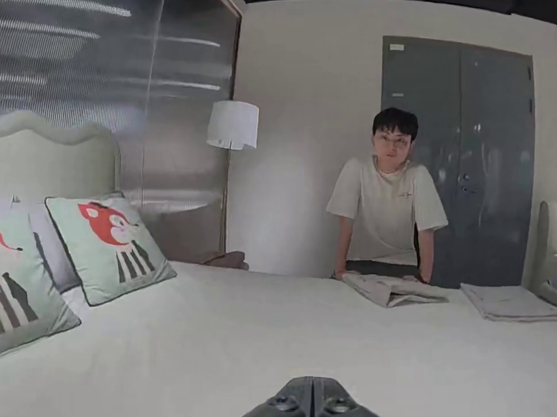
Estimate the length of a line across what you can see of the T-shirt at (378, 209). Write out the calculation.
Physical span ≈ 53.0 cm
Opposite edges: (327, 204), (445, 216)
Span in the image = √((445 − 327)² + (216 − 204)²) = 119 px
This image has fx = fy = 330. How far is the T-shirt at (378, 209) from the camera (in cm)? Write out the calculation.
Distance = focal length × physical span / span in the image = 330 × 53.0 / 119 = 147.0 cm
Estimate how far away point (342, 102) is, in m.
2.672
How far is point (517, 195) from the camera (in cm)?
257.4
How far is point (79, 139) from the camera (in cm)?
116.0
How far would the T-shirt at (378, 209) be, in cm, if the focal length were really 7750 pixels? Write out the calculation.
Distance = focal length × physical span / span in the image = 7750 × 53.0 / 119 = 3451.7 cm
